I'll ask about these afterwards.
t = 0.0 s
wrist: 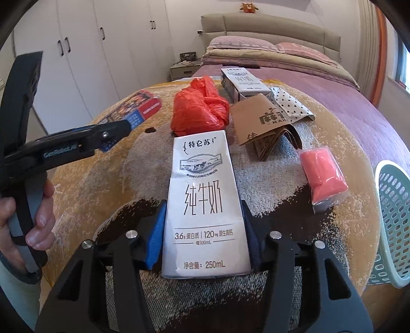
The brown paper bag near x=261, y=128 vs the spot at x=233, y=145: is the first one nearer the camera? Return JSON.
{"value": true}
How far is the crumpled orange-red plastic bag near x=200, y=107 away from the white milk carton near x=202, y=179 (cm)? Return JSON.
{"value_cm": 8.7}
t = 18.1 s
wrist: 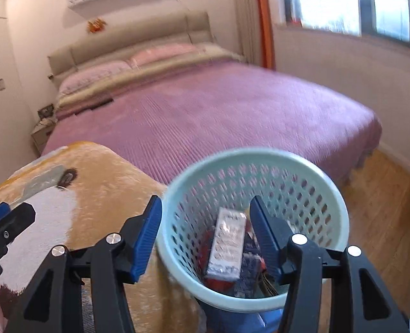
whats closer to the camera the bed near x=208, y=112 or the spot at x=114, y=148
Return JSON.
{"value": "spot at x=114, y=148"}
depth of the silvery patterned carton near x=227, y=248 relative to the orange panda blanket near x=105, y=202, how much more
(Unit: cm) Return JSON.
{"value_cm": 5.0}
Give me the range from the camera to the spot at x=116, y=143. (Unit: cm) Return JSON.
{"value_cm": 79.8}
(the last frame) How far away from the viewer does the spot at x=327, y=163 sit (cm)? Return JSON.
{"value_cm": 62.8}
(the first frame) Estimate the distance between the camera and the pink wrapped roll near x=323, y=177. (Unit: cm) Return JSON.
{"value_cm": 12.3}
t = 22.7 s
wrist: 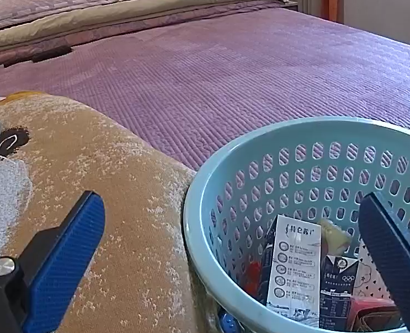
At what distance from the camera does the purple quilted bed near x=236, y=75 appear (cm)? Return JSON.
{"value_cm": 93.2}
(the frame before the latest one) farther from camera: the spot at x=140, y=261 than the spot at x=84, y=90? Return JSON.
{"value": false}
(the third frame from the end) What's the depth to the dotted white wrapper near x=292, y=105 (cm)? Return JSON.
{"value_cm": 20.3}
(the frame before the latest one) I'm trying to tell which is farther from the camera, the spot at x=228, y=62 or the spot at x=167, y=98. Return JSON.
{"value": "spot at x=228, y=62"}
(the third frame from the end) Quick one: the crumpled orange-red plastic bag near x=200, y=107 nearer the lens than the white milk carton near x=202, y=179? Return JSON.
{"value": false}
